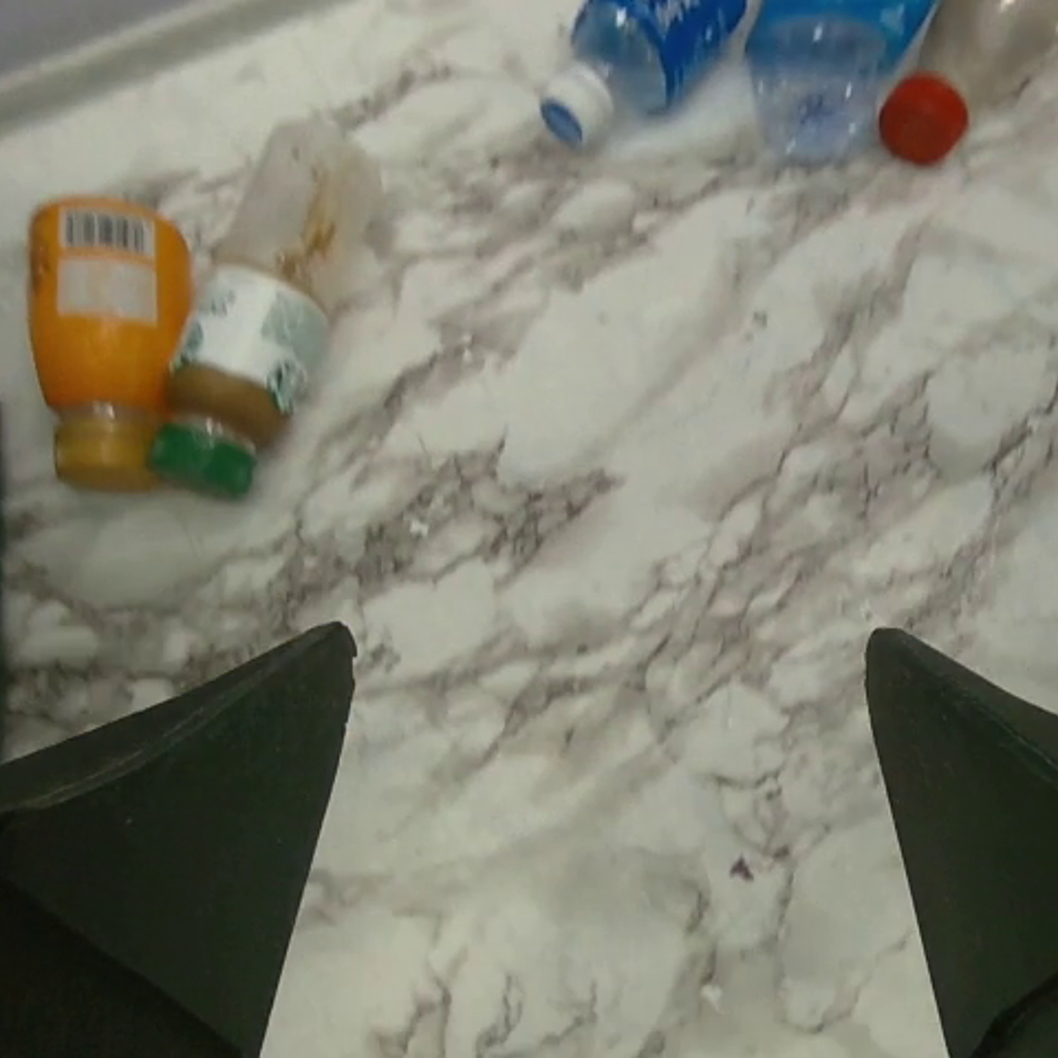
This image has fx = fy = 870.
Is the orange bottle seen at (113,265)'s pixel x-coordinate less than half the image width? Yes
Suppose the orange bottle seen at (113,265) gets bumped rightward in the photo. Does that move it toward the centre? Yes
